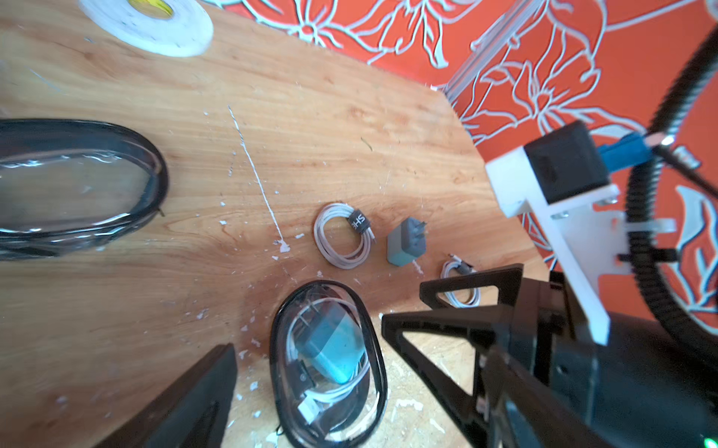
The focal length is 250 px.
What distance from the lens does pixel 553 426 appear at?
0.202 feet

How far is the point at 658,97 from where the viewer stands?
45.6cm

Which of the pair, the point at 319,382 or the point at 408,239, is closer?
the point at 319,382

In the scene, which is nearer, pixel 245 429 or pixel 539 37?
pixel 245 429

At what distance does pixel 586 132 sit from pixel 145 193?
0.271 metres

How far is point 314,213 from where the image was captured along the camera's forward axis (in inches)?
11.20

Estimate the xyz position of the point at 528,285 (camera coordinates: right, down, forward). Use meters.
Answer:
(0.095, 0.037, 0.145)

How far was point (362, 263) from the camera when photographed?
28.7 centimetres

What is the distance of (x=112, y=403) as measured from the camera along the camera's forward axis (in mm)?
146

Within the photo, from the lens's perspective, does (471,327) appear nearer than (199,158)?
Yes

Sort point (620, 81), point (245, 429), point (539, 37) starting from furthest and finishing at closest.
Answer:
point (539, 37) → point (620, 81) → point (245, 429)

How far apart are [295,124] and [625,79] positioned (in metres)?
0.635

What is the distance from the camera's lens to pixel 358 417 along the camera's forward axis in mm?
198

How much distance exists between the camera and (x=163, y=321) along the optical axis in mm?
174

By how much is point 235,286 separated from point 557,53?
76.6cm

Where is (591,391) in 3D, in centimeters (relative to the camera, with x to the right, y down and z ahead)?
(8.9, 6.4, 9.8)

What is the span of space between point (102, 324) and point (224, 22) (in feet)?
1.258

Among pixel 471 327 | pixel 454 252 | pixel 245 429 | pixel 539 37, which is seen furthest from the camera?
pixel 539 37

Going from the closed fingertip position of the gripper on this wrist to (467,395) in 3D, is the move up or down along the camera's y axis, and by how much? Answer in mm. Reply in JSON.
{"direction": "down", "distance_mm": 42}

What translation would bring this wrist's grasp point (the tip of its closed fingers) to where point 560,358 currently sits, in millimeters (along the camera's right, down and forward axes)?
(81, 4, 8)

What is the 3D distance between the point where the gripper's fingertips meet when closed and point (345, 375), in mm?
111

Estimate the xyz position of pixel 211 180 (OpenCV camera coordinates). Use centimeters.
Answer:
(-14.5, -3.2, 24.0)

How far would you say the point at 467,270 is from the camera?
0.361m

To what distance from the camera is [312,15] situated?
17.48 inches

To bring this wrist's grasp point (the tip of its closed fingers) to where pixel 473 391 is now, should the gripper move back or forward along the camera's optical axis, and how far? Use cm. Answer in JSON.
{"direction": "forward", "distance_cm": 4.2}

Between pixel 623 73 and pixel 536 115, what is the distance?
15.2 cm

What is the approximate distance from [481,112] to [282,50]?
554mm
